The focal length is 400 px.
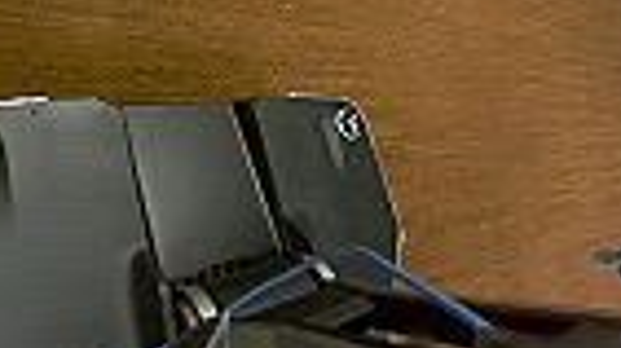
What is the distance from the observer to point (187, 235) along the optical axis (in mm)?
513

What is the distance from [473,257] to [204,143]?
893 millimetres

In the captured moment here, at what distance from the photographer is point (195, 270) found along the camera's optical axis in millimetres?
501

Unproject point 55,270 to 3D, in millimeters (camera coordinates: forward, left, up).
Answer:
(405, 267, -102)

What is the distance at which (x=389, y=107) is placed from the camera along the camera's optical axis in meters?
1.058

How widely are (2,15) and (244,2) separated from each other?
0.465 m

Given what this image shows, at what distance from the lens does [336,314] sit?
0.358m

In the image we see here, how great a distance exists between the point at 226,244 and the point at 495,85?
44.33 inches

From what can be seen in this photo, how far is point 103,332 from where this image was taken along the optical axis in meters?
0.412

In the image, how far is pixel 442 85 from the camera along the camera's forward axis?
1.169 m

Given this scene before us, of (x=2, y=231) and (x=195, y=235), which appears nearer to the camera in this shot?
(x=2, y=231)

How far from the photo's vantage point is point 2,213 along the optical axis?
0.391 metres

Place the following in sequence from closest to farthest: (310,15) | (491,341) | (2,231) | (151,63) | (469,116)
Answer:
(491,341) < (2,231) < (151,63) < (310,15) < (469,116)

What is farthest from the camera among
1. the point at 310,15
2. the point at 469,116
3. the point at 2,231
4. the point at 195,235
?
the point at 469,116

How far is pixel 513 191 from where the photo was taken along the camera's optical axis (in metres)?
1.311

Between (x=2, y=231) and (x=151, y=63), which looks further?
(x=151, y=63)

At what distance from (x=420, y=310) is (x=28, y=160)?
42.0cm

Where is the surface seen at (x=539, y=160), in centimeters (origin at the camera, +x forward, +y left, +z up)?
(143.3, -78.8, 4.7)

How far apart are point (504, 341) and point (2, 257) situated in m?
0.444

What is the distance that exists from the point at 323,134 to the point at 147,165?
28.0 cm

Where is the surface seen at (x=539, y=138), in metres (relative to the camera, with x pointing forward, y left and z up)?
(1.452, -0.800, 0.125)

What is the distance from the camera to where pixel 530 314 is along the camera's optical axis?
0.273m

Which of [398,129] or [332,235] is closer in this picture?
[332,235]
